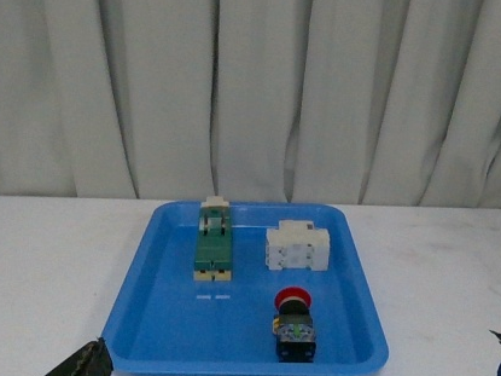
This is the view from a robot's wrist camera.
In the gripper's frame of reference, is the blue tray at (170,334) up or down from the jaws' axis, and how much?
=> down by 26.0 centimetres
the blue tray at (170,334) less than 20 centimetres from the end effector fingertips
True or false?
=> false
